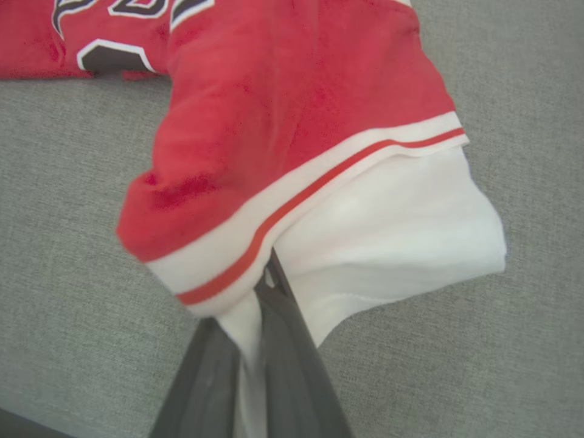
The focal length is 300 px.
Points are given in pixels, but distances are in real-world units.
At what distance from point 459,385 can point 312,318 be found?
7.1cm

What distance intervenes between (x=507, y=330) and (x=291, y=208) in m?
0.115

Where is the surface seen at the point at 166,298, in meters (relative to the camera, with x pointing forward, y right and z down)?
(0.127, -0.057, 0.036)

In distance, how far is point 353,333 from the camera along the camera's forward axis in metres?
0.133

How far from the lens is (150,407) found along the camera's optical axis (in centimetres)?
11.6

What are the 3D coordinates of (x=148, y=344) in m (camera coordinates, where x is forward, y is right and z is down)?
(0.122, -0.063, 0.055)

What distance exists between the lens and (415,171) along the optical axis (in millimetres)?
154

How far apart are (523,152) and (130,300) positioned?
0.212m

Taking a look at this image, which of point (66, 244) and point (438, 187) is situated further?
point (438, 187)

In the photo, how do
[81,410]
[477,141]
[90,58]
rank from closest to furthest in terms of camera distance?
[81,410], [90,58], [477,141]

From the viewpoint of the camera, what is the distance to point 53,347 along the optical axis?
0.117 m

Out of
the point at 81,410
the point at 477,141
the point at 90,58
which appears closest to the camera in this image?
the point at 81,410

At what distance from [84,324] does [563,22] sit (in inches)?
13.47

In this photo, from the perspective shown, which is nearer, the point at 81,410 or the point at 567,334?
the point at 81,410

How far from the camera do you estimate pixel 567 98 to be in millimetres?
188

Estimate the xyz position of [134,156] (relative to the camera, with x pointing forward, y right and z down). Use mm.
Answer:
(144, -78, -32)

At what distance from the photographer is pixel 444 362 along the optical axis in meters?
0.133

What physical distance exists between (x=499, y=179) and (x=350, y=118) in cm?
8.4

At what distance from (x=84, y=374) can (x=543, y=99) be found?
281 millimetres

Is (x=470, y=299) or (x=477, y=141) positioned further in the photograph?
(x=477, y=141)

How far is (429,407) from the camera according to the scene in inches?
5.03

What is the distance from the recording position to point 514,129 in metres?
0.174

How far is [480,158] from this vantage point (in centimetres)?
16.5
